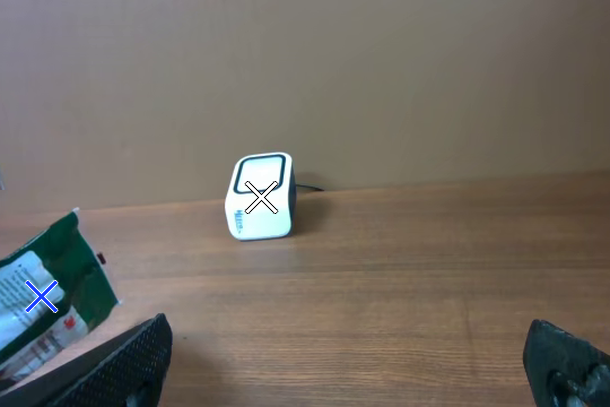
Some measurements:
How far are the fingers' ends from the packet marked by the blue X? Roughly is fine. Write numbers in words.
eight inches
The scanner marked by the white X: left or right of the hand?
left
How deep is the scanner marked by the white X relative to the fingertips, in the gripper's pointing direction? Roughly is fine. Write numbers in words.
fifteen inches
